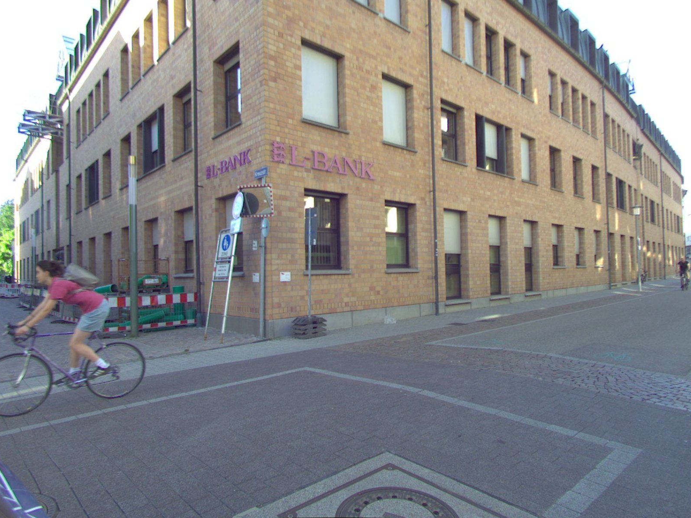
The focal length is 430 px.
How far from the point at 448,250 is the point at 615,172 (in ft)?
67.1

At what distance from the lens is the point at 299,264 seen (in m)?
10.5

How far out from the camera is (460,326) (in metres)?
12.2

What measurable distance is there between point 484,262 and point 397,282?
5121mm

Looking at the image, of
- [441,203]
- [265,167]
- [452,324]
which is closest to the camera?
[265,167]

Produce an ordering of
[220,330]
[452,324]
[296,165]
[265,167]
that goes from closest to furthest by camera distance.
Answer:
[265,167] < [296,165] < [220,330] < [452,324]

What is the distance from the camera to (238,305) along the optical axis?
10894 millimetres

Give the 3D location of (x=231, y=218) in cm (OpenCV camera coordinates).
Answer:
(-315, -109, 1182)

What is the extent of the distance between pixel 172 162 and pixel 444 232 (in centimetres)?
936

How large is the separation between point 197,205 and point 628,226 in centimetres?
3081

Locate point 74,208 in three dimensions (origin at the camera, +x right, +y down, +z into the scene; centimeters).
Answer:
(-1606, -291, 2536)

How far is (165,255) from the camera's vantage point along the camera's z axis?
47.8 feet

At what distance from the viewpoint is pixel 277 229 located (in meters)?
10.1

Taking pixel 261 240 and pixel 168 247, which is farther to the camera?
pixel 168 247

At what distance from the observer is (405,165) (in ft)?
44.1

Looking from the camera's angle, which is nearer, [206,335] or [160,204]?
[206,335]

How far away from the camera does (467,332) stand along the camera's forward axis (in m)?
10.6

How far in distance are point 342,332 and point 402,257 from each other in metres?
4.02

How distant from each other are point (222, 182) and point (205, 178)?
3.46 ft

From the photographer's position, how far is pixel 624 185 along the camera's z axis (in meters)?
31.0

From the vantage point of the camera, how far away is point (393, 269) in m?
13.4

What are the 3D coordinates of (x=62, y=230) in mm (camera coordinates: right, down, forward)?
(-18689, -1853, 28224)

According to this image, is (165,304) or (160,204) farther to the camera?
(160,204)
